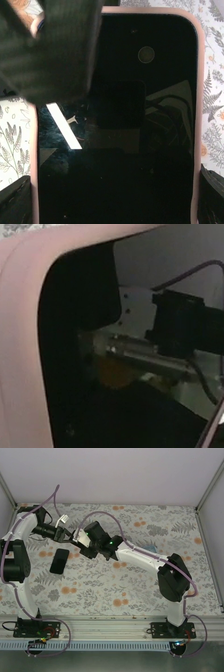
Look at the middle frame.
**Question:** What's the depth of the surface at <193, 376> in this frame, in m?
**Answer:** I'd estimate 0.145 meters.

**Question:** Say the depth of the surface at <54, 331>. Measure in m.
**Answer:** About 0.078 meters.

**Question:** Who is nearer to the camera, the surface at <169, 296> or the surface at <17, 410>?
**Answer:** The surface at <17, 410>, it seems.

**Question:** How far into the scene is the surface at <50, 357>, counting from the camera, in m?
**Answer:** 0.078 meters, roughly.

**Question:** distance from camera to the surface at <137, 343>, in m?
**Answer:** About 0.112 meters.

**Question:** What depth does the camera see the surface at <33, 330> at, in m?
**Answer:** Depth: 0.069 meters.

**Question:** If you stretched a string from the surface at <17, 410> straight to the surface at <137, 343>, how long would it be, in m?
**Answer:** Around 0.046 meters.

